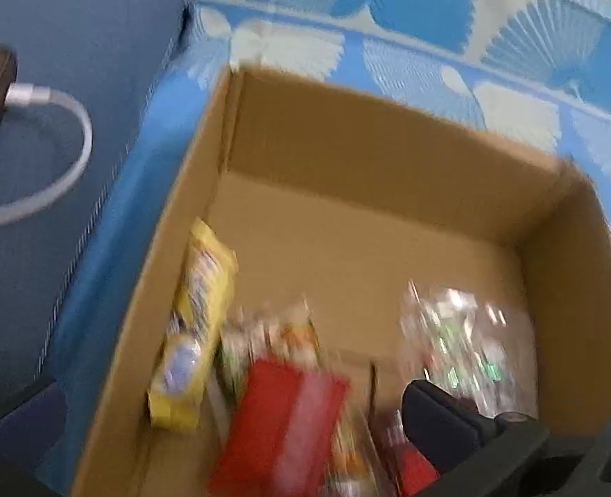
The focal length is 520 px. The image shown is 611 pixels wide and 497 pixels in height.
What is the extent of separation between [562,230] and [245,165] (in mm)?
254

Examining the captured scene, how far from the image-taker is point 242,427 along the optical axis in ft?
0.84

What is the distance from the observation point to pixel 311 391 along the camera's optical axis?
0.896ft

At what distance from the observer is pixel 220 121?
0.34 metres

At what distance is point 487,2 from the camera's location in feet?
1.80

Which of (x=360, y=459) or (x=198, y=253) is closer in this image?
(x=360, y=459)

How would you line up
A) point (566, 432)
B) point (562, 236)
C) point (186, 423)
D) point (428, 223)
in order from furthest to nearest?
point (428, 223) > point (562, 236) > point (566, 432) > point (186, 423)

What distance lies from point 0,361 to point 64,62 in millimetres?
188

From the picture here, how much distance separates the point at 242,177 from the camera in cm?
39.8

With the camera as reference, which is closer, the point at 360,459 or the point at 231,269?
the point at 360,459

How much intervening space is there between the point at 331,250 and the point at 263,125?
104mm

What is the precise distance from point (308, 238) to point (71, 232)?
0.568 feet

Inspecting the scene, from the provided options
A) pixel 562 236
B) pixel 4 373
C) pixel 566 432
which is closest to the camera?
pixel 4 373

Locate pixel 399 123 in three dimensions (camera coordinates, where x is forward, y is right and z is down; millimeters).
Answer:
(347, 66, -86)

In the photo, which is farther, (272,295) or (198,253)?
(272,295)

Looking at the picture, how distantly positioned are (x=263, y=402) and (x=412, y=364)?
11.8cm

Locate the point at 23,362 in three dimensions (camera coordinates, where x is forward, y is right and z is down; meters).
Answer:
(0.232, -0.143, 0.059)

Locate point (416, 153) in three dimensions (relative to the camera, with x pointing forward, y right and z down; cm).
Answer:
(36.6, 8.1, -6.8)

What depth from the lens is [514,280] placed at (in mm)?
405

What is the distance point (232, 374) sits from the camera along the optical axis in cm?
28.8

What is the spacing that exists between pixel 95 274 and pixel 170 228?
0.418 ft

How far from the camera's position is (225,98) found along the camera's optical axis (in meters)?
0.34

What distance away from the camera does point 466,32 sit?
0.58 meters
